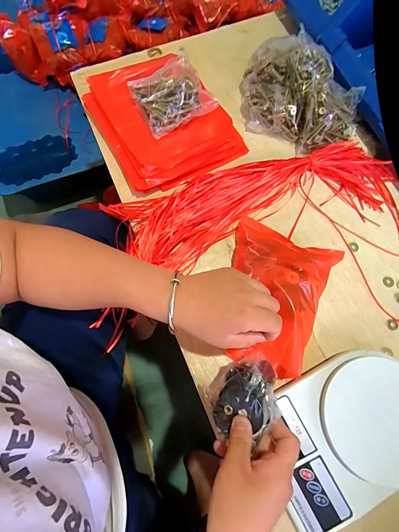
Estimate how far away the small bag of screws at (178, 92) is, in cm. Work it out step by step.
Edge pixels: (139, 110), (199, 79)
Real span ≈ 10.7 cm
Span in the image = sqrt((199 - 139)^2 + (110 - 79)^2) = 68 px
Focal length ≈ 280 px
Distance from the camera = focal length * real span / span in the image = 280 * 10.7 / 68 = 44.1 cm
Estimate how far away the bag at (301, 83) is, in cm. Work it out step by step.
Edge pixels: (259, 46), (351, 138)
Real span ≈ 21.4 cm
Span in the image = sqrt((351 - 259)^2 + (138 - 46)^2) = 130 px
Distance from the camera = focal length * real span / span in the image = 280 * 21.4 / 130 = 46.1 cm
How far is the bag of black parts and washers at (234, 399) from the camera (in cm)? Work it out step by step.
Edge pixels: (253, 355), (253, 457)
Real span ≈ 11.4 cm
Span in the image = 457 - 355 = 102 px
Distance from the camera = focal length * real span / span in the image = 280 * 11.4 / 102 = 31.3 cm
